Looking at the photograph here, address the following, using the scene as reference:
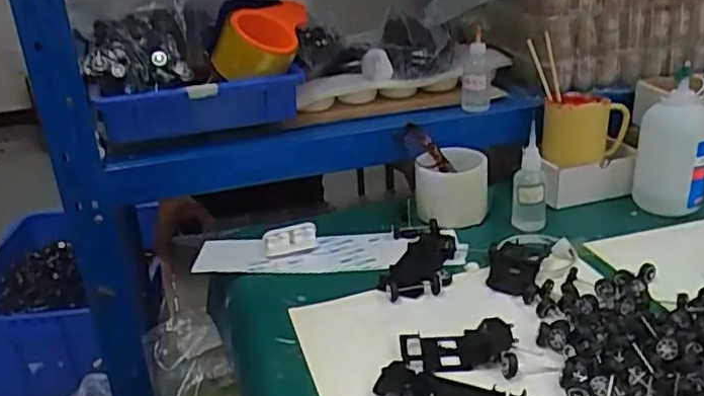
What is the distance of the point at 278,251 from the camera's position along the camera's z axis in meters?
0.74

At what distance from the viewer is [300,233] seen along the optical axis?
2.485 ft

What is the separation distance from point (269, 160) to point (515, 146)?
0.33 m

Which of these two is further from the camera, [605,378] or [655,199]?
[655,199]

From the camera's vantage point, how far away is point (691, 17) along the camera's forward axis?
2.892ft

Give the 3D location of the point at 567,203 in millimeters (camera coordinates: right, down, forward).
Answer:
(269, 6, 806)

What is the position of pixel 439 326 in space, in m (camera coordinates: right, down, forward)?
(0.080, 0.117, 0.592)

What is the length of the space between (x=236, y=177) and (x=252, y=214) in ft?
1.20

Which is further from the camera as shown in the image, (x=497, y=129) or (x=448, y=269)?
(x=497, y=129)

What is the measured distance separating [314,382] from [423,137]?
1.251 ft

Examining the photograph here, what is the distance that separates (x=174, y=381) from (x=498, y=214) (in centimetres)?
48.0

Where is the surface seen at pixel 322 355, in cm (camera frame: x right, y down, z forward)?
(-2.6, 13.6, 56.5)

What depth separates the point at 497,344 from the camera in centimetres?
55.0

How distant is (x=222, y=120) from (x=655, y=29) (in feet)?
1.93

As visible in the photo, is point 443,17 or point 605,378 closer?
point 605,378

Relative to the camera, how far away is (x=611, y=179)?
79.6 centimetres

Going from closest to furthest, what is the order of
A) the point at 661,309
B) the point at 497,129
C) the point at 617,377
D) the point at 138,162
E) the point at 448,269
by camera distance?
the point at 617,377 → the point at 661,309 → the point at 448,269 → the point at 138,162 → the point at 497,129

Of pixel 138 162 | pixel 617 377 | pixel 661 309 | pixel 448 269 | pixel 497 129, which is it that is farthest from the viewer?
pixel 497 129

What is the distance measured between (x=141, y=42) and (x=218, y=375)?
0.46 m

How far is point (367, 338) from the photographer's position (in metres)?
0.58

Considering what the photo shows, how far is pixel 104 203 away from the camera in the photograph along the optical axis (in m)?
0.81

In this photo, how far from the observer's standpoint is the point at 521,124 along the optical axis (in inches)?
34.32

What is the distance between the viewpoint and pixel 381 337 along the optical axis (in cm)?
58.2
